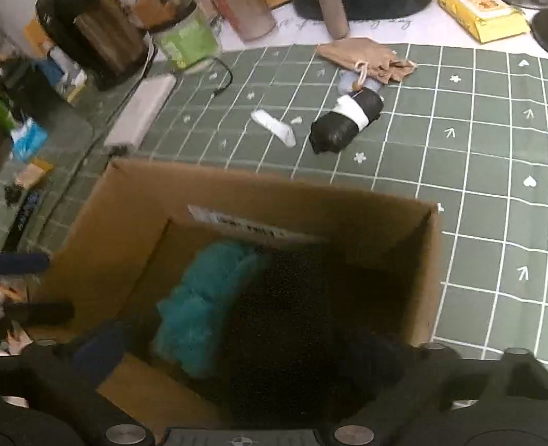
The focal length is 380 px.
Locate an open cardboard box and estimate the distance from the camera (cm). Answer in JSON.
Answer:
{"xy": [123, 233], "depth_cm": 32.2}

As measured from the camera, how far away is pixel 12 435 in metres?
0.047

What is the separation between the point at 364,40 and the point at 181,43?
30.6cm

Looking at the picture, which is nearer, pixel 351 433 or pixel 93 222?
pixel 351 433

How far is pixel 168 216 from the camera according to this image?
35.4 centimetres

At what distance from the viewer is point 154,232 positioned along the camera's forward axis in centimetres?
35.0

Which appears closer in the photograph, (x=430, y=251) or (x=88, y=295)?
(x=430, y=251)

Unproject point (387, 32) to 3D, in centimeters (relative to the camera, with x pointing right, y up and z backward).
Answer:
(17.7, 28.9, -52.7)

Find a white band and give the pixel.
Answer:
[352,111]

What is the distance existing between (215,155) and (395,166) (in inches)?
9.40

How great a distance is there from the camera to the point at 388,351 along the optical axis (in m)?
0.092

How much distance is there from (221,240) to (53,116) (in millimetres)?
503

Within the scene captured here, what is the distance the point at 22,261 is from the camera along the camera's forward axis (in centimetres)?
23.6

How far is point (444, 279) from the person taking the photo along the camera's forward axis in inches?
12.82

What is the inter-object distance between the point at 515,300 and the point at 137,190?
34.8cm

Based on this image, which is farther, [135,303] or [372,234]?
[135,303]

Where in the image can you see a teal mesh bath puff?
[200, 311]

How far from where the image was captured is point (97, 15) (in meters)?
0.643

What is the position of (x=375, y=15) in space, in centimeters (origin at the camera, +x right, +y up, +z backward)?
(16.5, 32.6, -53.9)

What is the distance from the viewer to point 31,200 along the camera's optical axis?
2.111 feet
